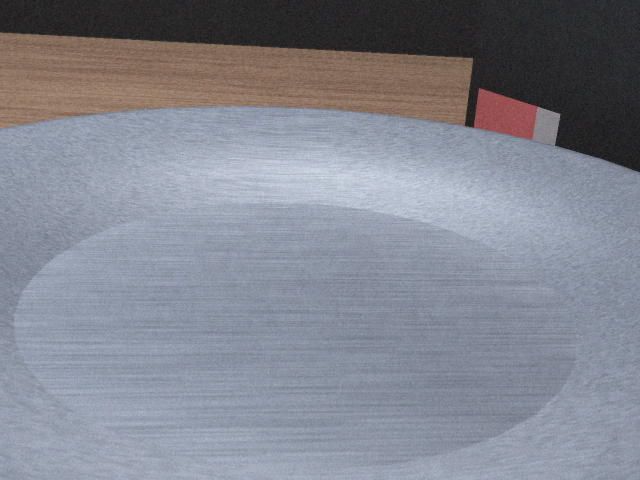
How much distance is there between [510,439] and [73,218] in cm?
14.4

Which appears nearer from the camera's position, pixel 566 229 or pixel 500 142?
pixel 566 229

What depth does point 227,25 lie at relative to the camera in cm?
57.3

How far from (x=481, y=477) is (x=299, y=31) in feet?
1.580

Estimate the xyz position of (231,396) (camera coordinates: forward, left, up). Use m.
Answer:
(0.160, 0.018, -0.031)

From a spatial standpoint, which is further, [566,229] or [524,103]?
[524,103]

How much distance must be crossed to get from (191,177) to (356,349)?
0.370 feet

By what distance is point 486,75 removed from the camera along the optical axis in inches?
13.67

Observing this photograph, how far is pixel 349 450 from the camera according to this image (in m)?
0.146

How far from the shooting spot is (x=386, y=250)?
0.234m

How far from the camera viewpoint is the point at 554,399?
0.542 ft

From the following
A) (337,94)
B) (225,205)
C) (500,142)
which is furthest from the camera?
(337,94)

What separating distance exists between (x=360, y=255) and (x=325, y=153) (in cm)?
6.9

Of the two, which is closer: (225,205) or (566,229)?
(566,229)

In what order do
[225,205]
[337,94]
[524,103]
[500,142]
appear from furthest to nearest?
[337,94] > [524,103] > [500,142] > [225,205]

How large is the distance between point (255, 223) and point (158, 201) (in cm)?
3.3

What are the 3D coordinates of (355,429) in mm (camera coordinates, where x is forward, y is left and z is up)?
(152, -7, -36)

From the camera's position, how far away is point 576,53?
30.3 centimetres

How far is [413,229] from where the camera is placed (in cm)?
25.0

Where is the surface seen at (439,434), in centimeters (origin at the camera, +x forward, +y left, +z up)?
(15.2, -2.3, -3.7)

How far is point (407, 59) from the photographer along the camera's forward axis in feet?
1.850

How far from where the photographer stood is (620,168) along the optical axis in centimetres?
25.3
